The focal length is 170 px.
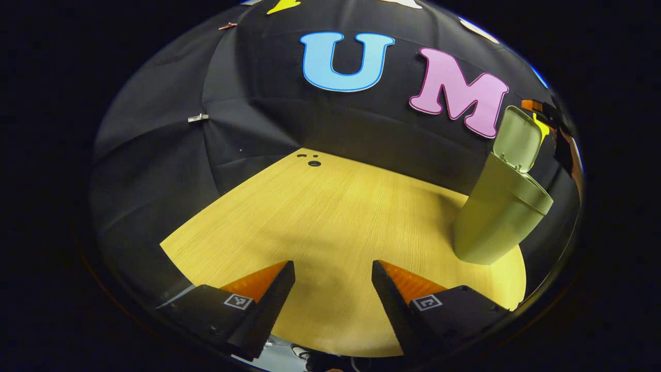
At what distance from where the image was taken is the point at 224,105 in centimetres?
55.0

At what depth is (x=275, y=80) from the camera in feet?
1.688

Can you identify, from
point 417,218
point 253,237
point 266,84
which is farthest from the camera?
point 266,84

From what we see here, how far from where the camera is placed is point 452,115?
39.3 centimetres

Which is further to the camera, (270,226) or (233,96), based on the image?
(233,96)

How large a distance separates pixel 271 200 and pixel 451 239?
54.9cm

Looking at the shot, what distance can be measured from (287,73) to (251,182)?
0.508m

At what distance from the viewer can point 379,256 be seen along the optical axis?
1.092 ft

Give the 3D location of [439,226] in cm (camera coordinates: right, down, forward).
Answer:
(33.7, 12.1, 43.0)

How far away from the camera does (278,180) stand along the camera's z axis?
545 millimetres

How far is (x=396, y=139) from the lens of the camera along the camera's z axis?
557 mm

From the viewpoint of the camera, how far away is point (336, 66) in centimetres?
41.7

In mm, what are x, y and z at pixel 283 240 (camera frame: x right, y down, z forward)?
(-106, 121, 339)

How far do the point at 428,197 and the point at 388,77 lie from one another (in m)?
0.522

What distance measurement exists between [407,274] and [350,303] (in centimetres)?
19.1

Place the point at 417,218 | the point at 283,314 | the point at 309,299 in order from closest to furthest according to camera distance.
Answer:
the point at 283,314, the point at 309,299, the point at 417,218

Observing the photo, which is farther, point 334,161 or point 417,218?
point 334,161

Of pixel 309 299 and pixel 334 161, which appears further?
pixel 334 161

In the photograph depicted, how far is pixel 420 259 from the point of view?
325mm

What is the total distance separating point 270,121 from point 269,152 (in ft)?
0.583

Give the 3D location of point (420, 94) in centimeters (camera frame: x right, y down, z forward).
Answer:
(29.3, -36.5, 40.0)

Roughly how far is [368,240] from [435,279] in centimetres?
20.4

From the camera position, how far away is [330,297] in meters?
0.239
